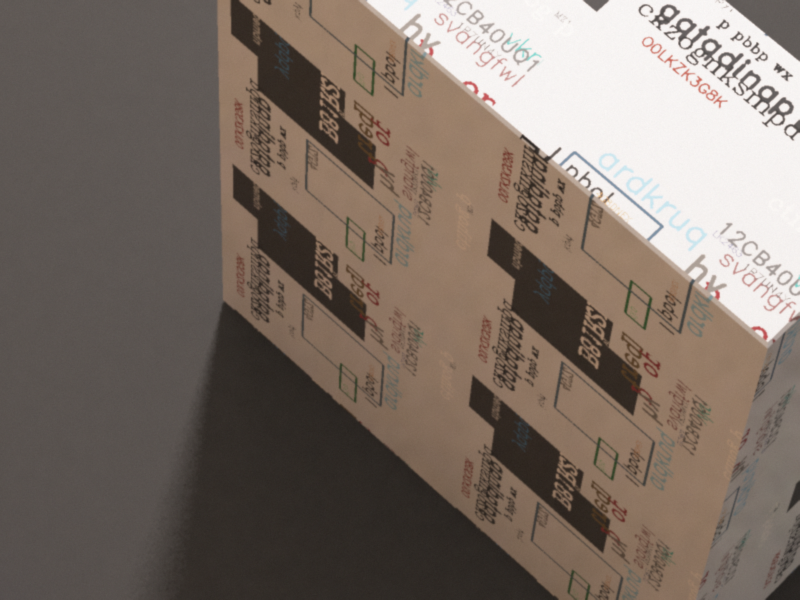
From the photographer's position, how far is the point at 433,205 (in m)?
0.86

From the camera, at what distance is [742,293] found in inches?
30.72

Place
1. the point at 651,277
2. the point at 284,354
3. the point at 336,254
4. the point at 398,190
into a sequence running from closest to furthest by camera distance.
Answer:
the point at 651,277 < the point at 398,190 < the point at 336,254 < the point at 284,354

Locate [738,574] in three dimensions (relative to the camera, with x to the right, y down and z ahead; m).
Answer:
(0.084, 0.068, 0.924)

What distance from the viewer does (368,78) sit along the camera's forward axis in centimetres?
83.5

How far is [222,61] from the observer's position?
0.89 metres

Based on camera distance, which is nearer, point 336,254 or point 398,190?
point 398,190

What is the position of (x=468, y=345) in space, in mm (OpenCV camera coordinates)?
(17, 11, 900)

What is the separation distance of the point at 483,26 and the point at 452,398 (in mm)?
152

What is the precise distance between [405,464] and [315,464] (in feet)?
0.08

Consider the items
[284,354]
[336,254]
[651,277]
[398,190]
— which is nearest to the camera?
[651,277]

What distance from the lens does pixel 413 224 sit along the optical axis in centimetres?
87.4

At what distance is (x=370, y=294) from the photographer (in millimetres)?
926

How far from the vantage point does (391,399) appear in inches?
38.05

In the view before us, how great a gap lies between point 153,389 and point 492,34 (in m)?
0.23

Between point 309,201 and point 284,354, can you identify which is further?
point 284,354

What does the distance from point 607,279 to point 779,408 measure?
0.05 meters

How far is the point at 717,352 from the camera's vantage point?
31.32 inches

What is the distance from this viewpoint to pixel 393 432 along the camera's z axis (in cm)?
98.3

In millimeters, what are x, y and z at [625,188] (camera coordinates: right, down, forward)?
(48, -24, 790)

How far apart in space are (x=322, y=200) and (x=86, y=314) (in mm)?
126

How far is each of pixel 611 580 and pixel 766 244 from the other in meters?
0.17
